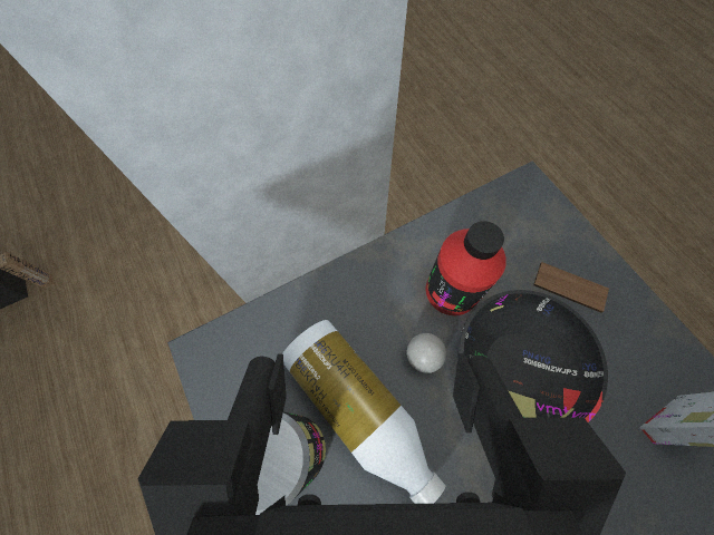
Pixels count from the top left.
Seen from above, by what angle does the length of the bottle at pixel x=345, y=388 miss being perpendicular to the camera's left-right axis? ~38 degrees
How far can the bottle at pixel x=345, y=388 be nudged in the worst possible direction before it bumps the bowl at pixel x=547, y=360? ~5.9 cm
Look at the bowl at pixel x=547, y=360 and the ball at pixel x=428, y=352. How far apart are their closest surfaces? ~1.2 cm
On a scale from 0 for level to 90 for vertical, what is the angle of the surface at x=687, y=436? ~90 degrees
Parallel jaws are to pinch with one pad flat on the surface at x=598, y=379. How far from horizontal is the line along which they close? ~10 degrees
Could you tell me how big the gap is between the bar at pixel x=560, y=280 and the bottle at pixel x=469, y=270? ~6.4 cm
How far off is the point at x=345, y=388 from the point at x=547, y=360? ~22.1 cm
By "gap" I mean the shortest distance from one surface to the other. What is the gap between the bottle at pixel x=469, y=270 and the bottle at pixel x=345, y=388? ~10.3 cm
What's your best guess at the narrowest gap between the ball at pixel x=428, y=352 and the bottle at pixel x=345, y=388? ~3.6 cm
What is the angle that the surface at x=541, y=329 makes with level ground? ~31 degrees
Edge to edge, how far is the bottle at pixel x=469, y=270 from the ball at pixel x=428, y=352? ~3.4 cm
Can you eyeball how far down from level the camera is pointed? ~67 degrees
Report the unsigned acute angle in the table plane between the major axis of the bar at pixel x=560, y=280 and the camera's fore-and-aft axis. ~62 degrees
